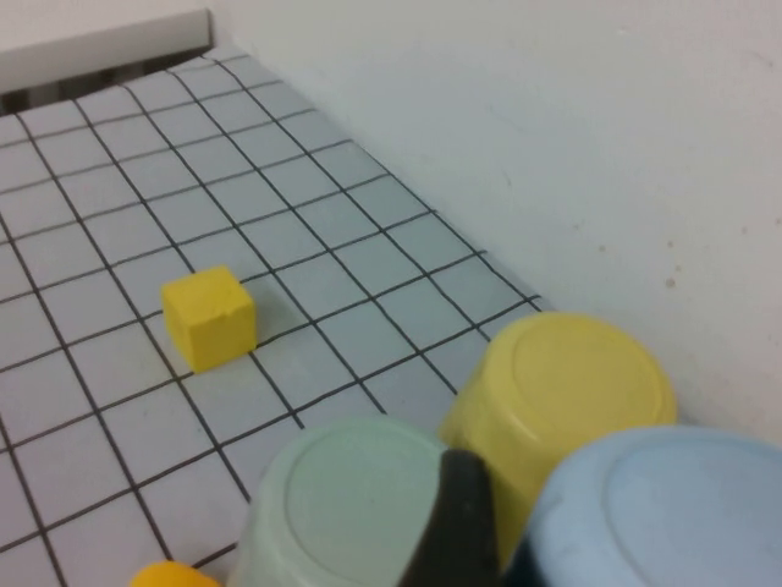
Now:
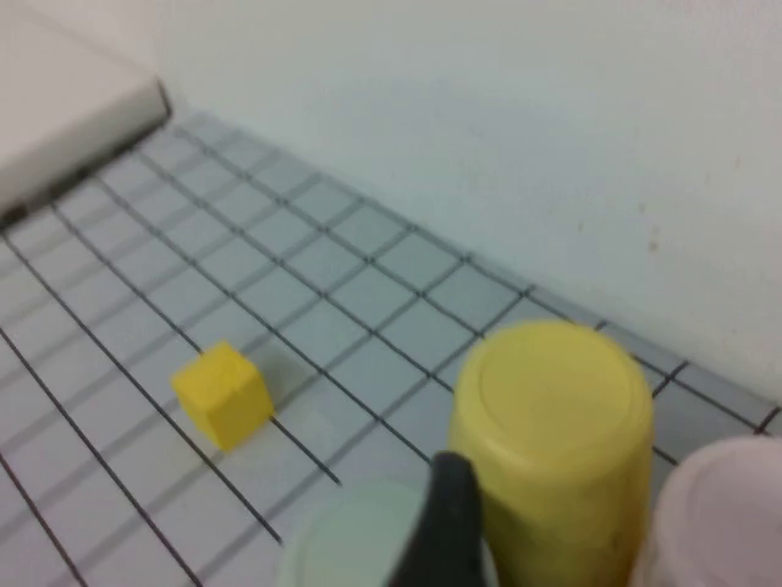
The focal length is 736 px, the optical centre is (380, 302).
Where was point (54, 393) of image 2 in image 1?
[31, 272]
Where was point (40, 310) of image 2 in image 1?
[36, 188]
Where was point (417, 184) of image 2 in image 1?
[449, 166]
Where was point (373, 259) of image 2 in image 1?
[386, 229]
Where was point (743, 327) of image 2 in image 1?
[741, 376]
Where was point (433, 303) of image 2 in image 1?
[436, 286]
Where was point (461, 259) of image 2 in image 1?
[473, 252]
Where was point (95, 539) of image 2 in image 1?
[41, 424]
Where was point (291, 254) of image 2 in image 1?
[304, 203]
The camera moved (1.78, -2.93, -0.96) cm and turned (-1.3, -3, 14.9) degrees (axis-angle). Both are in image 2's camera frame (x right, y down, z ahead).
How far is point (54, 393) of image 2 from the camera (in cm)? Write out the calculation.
In image 1: (31, 272)
Lens distortion: small
With the camera's turn undone = (31, 272) rotated by (1.3, 3, -14.9) degrees = (79, 340)
Disparity in y = 340 − 393 = -53 px
Pixels from centre = 340 − 302 = 38 px
Depth = (focal length × move down − pixels from centre × move ahead) ÷ disparity = (736 × (-2.93) − 38 × (-0.96)) ÷ (-53) = (-2156.48 − (-36.48)) ÷ (-53) = -2120 ÷ (-53) = 40.0 cm
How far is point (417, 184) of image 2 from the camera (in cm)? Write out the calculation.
In image 1: (449, 166)
Lens distortion: small
With the camera's turn undone = (449, 166) rotated by (1.3, 3, -14.9) degrees = (448, 130)
Disparity in y = 130 − 184 = -54 px
Pixels from centre = 130 − 302 = -172 px
Depth = (focal length × move down − pixels from centre × move ahead) ÷ disparity = (736 × (-2.93) − (-172) × (-0.96)) ÷ (-54) = (-2156.48 − 165.12) ÷ (-54) = -2321.6 ÷ (-54) = 43.0 cm
